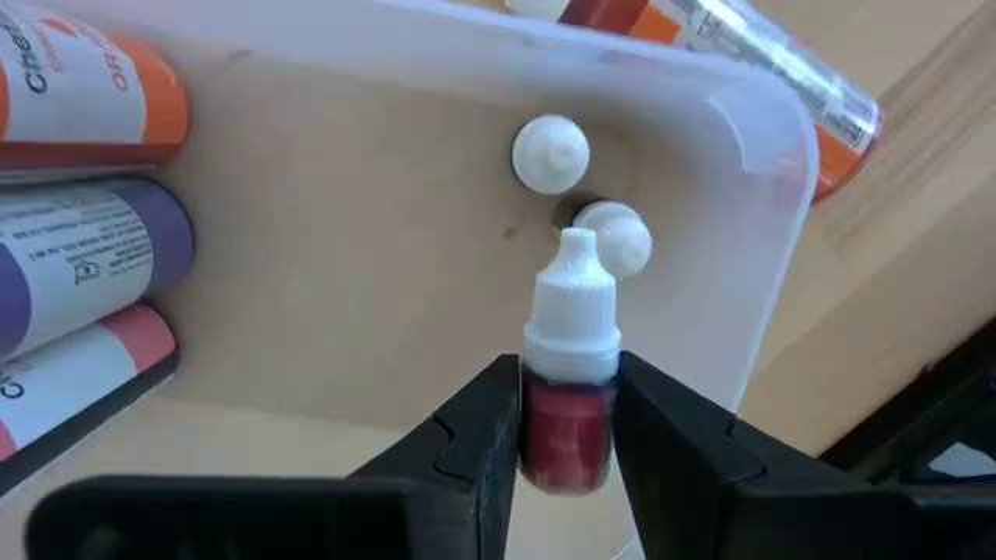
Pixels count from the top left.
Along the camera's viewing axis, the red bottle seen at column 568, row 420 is 8.9 cm out.
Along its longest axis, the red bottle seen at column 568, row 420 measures 4.8 cm.
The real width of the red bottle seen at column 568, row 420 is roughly 1.8 cm.
